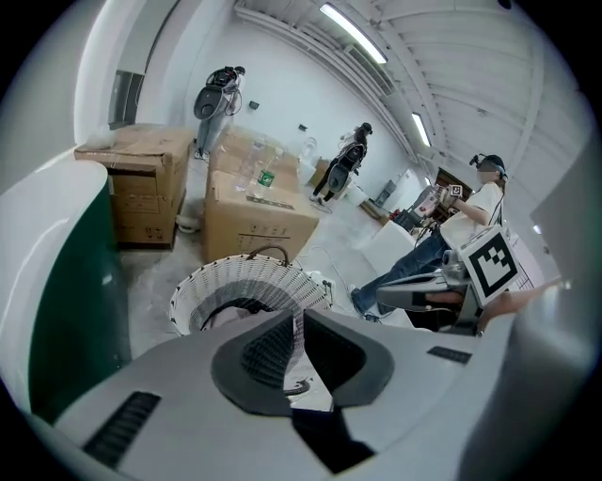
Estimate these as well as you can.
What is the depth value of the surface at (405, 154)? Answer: 3575 millimeters
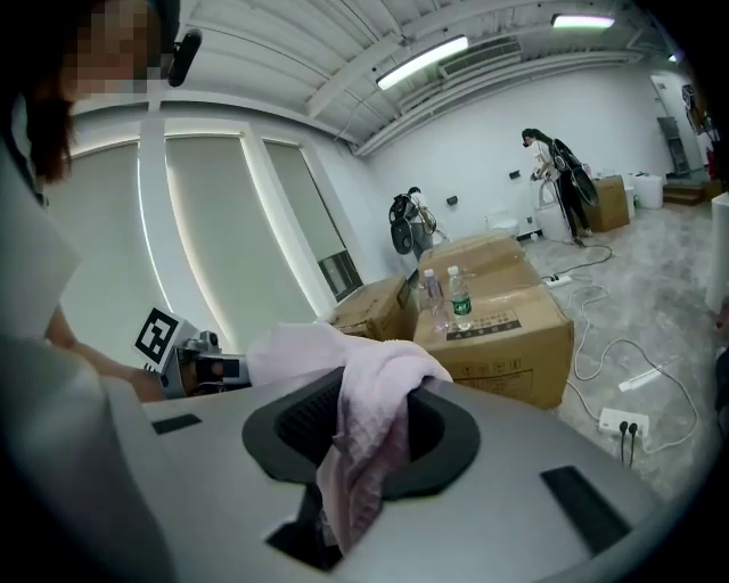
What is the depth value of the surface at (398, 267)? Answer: 2673 millimeters
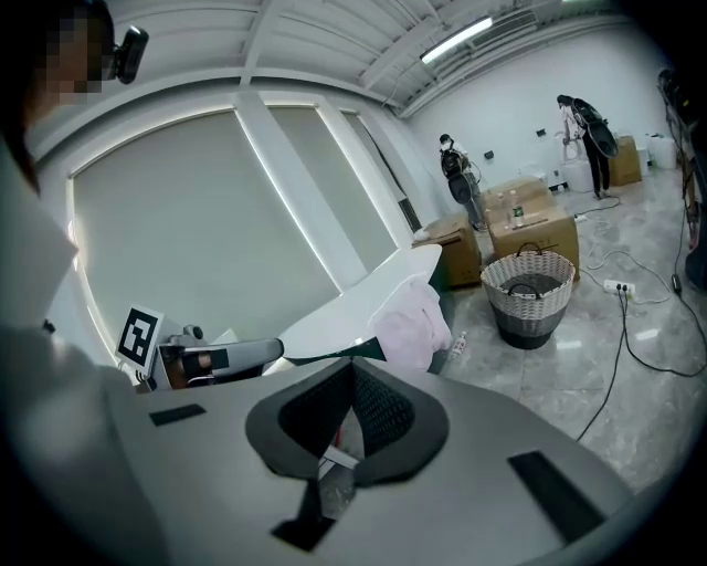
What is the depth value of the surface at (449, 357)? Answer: 828 millimeters
